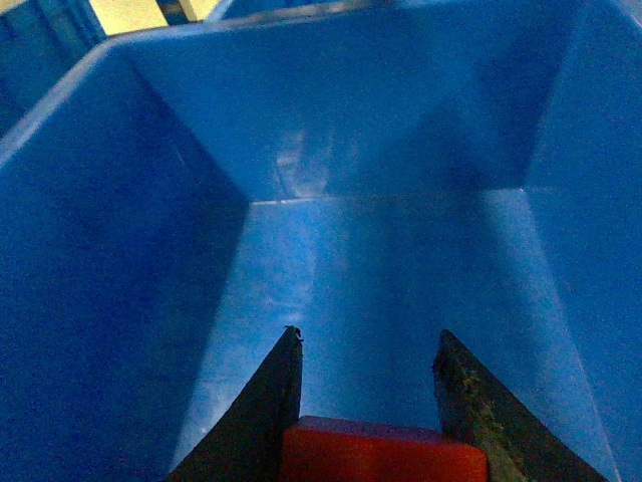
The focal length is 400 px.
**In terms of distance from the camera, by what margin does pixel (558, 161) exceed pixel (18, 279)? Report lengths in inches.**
approx. 3.4 inches

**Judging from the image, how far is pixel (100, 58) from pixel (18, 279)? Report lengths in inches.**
approx. 6.7 inches

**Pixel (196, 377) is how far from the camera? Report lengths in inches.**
approx. 11.6 inches

